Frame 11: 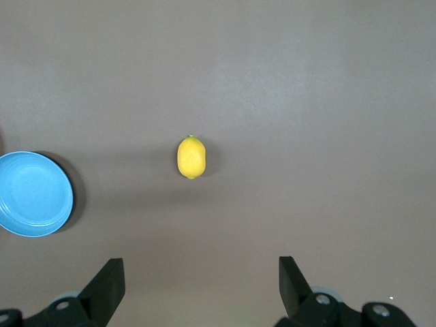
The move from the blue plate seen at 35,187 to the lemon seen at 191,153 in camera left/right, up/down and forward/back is 36.6 centimeters to the right, 7.7 centimeters up and 6.3 centimeters back.
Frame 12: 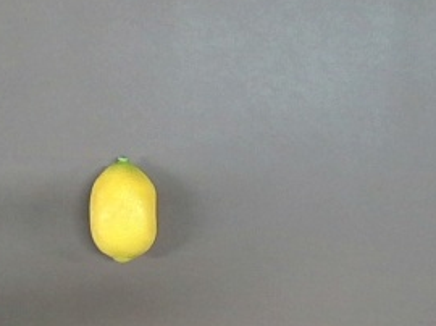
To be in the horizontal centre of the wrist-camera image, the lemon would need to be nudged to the right.
